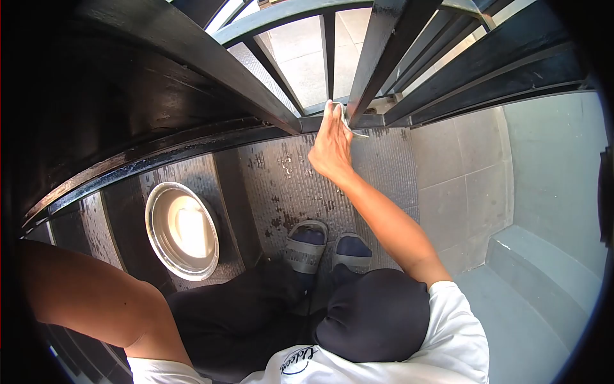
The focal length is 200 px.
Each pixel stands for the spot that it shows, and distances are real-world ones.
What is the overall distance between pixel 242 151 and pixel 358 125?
0.343 metres

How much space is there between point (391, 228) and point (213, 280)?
1.551 ft

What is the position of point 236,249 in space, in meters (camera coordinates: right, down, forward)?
(-0.183, 0.124, 0.438)

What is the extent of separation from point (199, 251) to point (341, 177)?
0.349 meters

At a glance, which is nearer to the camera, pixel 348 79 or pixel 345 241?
pixel 345 241

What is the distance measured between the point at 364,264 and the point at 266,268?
279 mm

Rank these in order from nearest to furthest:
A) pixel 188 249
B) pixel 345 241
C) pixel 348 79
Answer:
pixel 188 249
pixel 345 241
pixel 348 79

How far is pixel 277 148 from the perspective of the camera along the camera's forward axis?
550 millimetres

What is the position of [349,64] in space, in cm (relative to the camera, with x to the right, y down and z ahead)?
(18.1, -65.1, 79.9)

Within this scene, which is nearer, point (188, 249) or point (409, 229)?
point (409, 229)

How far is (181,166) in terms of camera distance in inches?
16.03

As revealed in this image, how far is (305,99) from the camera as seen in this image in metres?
0.841

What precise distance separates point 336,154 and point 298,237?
0.279 metres

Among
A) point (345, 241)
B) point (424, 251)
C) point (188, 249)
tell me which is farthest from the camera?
point (345, 241)

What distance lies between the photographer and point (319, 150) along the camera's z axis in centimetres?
37.9

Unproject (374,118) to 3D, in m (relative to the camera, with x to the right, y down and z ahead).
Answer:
(0.168, -0.214, 0.485)

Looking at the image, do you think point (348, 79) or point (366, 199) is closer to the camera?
point (366, 199)

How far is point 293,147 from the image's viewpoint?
0.541 metres

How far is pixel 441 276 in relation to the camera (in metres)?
0.243

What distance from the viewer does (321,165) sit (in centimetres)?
38.2

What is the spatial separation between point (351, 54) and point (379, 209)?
86.0 cm

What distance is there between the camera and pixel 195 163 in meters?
0.403

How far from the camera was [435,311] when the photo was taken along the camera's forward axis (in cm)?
18.7
